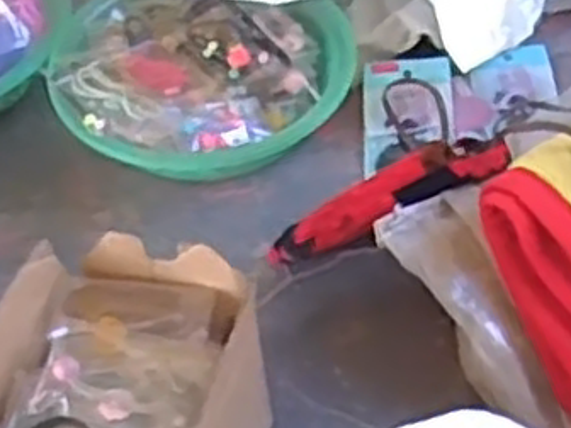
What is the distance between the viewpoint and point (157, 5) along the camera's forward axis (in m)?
0.96

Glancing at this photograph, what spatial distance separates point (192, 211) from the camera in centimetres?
89.6

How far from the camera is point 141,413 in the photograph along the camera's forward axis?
58.4 centimetres

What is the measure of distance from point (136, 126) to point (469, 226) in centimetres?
26.9

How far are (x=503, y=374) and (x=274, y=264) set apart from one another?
203mm

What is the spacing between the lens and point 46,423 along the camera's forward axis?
0.59m

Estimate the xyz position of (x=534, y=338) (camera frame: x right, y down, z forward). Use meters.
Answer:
(0.165, 0.083, 0.712)

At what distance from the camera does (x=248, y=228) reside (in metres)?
0.88

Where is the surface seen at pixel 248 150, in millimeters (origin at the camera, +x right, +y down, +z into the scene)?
(-28, -50, 855)

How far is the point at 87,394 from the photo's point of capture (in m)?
0.59

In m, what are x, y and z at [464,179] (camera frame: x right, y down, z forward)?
(0.131, -0.025, 0.789)

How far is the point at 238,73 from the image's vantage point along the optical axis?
903 mm

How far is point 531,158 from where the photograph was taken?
0.75 meters

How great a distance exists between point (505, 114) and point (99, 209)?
34.2cm

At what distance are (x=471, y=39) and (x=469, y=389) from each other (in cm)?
30.8

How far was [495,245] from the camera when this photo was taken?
73.6cm
